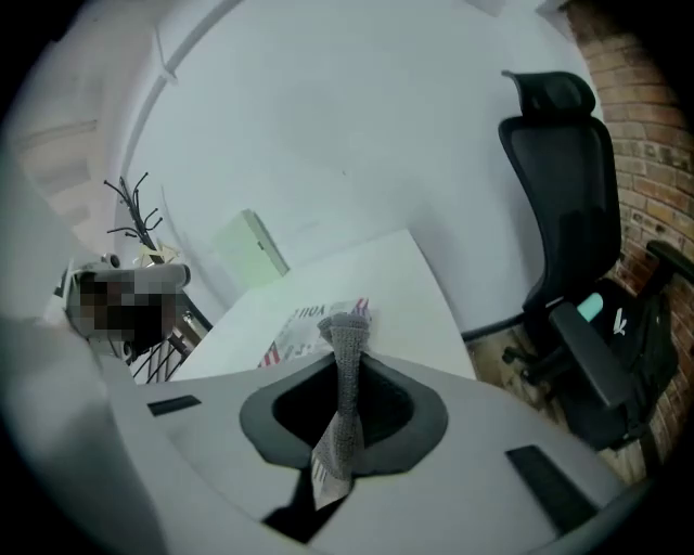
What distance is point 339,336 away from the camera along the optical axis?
97mm

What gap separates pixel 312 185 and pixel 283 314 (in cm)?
44.6

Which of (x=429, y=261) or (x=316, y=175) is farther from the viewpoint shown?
(x=429, y=261)

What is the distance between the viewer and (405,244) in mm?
452

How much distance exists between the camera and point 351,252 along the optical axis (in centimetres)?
57.6

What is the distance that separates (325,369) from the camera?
83 mm

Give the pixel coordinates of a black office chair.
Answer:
(564, 141)

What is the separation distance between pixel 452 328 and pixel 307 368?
0.627 feet

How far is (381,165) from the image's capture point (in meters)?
0.472

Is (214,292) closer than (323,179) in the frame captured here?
No

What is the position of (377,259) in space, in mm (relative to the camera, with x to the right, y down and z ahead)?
(80, -40, 445)

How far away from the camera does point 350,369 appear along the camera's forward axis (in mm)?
91

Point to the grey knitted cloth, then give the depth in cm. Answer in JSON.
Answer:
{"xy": [339, 418], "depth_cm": 8.4}

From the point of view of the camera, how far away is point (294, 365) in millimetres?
80

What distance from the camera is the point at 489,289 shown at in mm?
594

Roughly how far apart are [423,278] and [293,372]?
0.286m

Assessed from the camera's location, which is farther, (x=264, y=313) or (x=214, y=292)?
(x=214, y=292)

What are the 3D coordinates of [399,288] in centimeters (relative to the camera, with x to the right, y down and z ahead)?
(9.7, 2.8, 30.4)

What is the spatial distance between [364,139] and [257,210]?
1.649 ft
